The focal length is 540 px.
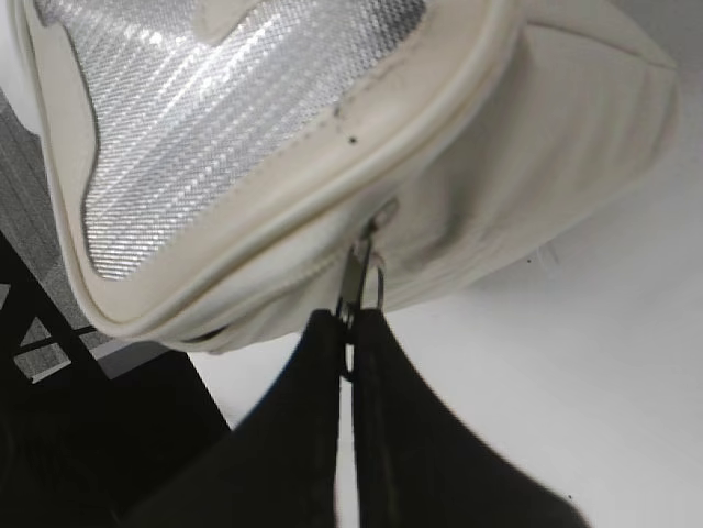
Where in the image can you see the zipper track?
(253, 301)

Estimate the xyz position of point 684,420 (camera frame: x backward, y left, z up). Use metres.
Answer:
(-0.205, -0.125, -0.067)

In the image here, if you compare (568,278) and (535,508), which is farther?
(568,278)

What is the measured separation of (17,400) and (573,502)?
52.3cm

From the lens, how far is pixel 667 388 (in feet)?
0.684

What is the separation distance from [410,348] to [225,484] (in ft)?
0.675

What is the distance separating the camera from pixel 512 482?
6.2 cm

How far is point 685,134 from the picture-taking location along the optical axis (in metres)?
0.209

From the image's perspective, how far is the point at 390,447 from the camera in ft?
0.231

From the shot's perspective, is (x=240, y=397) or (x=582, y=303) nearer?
(x=582, y=303)

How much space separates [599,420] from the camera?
0.220 m

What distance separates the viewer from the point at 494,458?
2.69 inches

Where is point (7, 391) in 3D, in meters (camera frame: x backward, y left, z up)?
(-0.518, 0.331, -0.140)

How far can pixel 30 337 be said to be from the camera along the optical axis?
563 millimetres

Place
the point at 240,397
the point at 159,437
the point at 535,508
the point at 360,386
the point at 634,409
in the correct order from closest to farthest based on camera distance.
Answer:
the point at 535,508
the point at 360,386
the point at 634,409
the point at 240,397
the point at 159,437

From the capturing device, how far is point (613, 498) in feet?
0.709

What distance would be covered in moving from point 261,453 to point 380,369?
0.029 m

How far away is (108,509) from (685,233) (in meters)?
0.482
